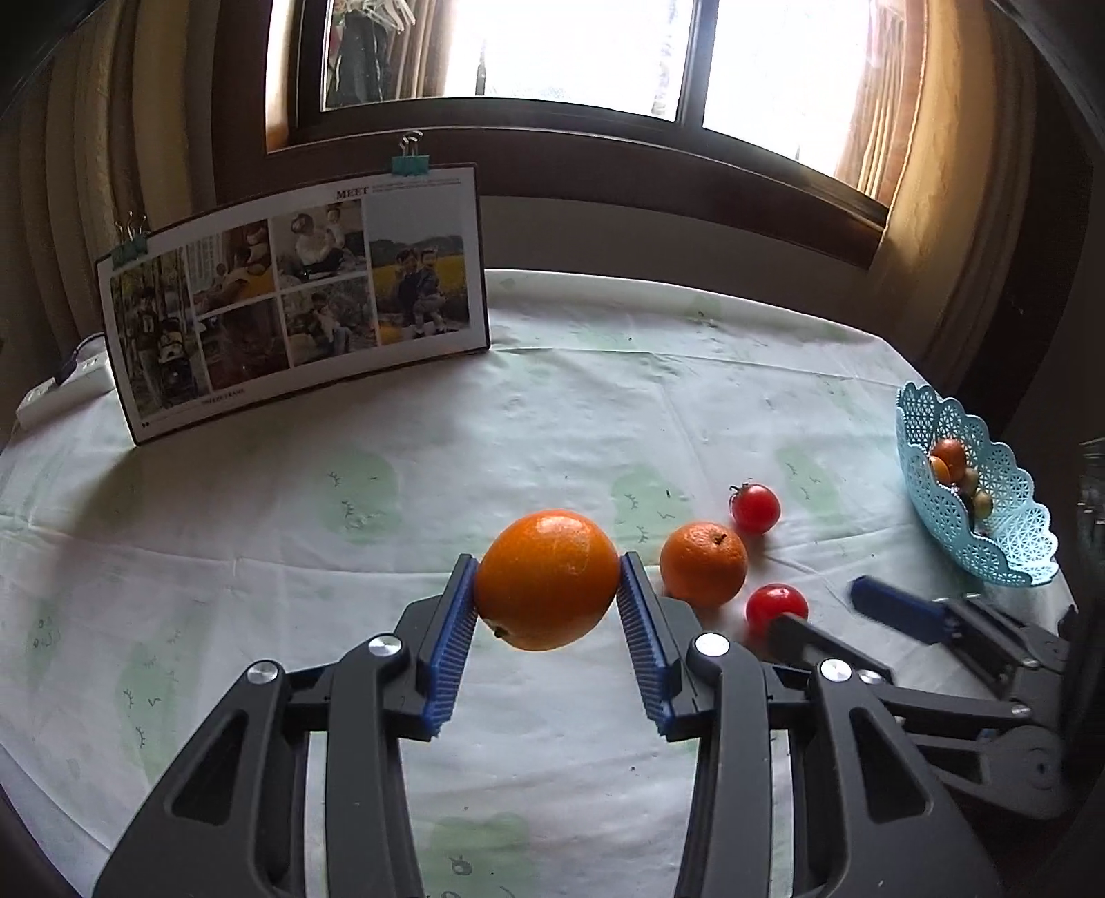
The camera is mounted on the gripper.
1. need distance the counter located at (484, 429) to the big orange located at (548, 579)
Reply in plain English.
The straight-line distance between the counter and the big orange is 16.2 centimeters.
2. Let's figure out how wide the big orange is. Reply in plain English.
The big orange has a width of 4.0 centimeters.
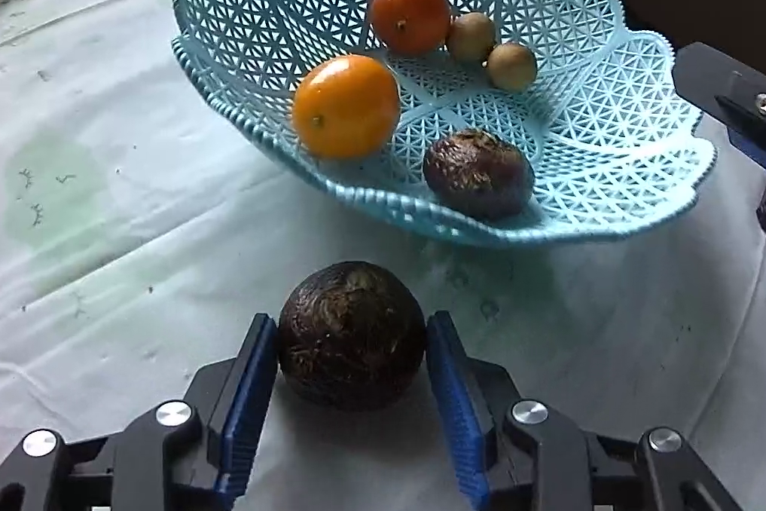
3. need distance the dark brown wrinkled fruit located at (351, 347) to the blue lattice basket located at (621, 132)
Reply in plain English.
The straight-line distance between the dark brown wrinkled fruit and the blue lattice basket is 15.6 centimeters.
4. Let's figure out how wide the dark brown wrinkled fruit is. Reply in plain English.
The dark brown wrinkled fruit has a width of 3.7 centimeters.
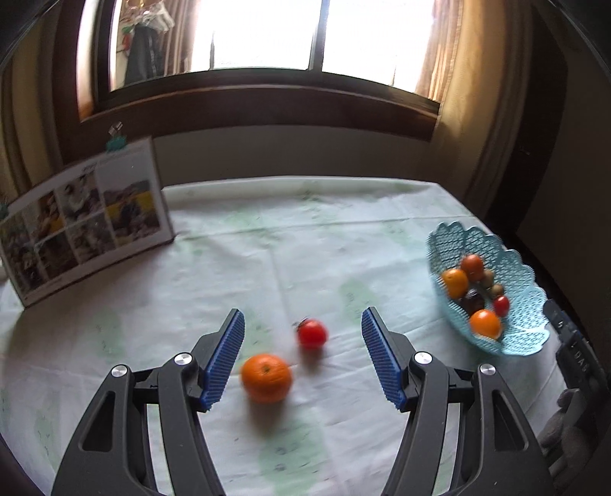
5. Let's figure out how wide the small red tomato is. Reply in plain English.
The small red tomato has a width of 2.6 centimeters.
